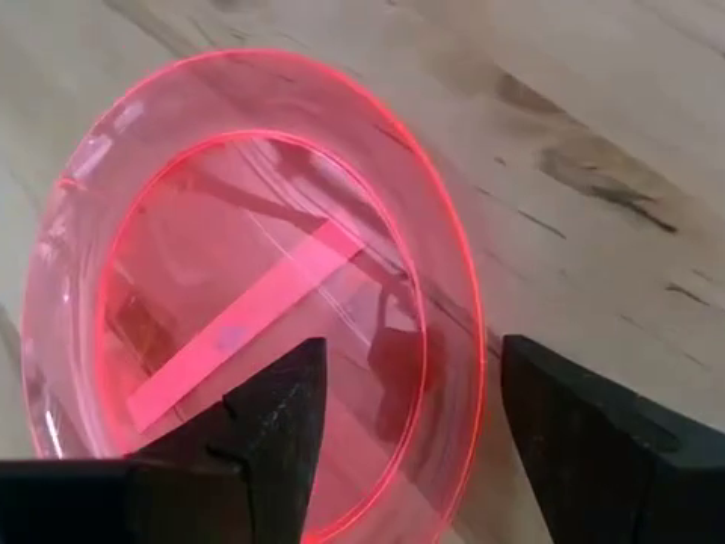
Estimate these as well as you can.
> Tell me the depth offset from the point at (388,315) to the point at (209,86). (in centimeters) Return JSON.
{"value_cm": 2.9}
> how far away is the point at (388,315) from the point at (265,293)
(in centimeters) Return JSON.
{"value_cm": 3.8}
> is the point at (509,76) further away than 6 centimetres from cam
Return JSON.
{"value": true}
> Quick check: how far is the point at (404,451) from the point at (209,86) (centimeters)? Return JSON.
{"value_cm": 11.9}
